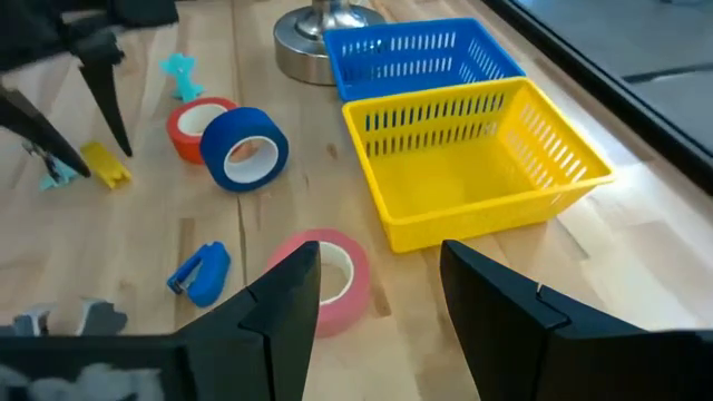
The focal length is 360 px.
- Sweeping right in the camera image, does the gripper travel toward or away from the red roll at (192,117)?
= away from
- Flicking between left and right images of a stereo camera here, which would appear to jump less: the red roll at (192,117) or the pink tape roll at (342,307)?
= the red roll
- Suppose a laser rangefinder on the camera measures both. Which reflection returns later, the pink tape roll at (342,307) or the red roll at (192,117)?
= the red roll
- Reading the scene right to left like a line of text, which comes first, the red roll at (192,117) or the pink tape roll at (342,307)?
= the pink tape roll
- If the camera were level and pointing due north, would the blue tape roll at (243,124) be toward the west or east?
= west
